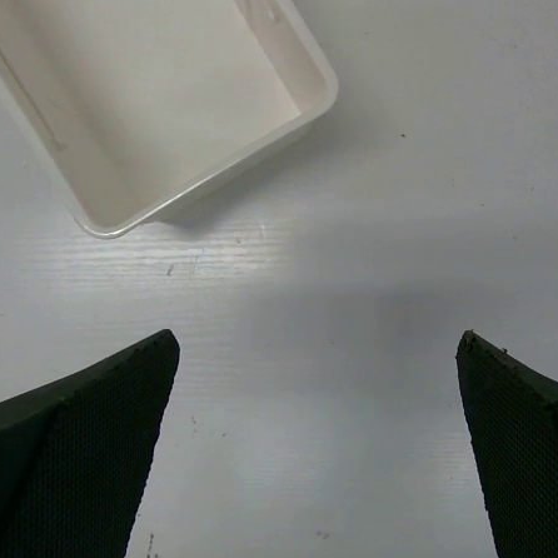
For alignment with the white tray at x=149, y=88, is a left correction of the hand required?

yes

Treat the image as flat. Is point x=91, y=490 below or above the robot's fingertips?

below

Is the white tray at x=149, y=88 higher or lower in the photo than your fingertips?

higher

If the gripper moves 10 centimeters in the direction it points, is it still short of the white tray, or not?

yes

